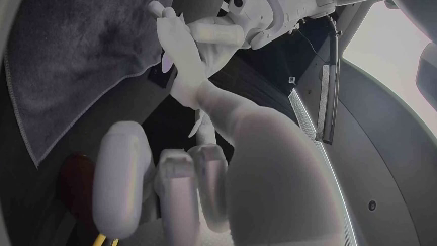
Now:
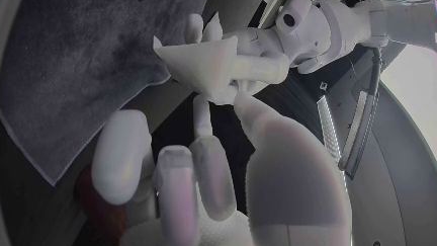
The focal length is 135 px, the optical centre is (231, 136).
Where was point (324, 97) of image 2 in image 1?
[294, 90]
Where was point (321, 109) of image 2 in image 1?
[293, 101]
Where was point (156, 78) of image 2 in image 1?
[132, 70]
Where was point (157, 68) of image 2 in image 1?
[133, 59]
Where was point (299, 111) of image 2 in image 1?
[272, 107]
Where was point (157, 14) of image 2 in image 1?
[134, 9]
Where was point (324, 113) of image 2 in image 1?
[296, 103]
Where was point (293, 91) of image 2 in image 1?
[264, 90]
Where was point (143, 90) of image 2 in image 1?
[121, 81]
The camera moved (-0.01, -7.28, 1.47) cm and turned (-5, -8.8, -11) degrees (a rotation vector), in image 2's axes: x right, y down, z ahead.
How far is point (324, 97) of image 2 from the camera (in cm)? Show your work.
Match in image 1: (294, 90)
Lens distortion: too large to triangulate
Depth by eye ≈ 235.4 cm
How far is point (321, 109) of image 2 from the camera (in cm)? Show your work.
Match in image 1: (293, 101)
Lens distortion: too large to triangulate
Depth by eye ≈ 228.5 cm
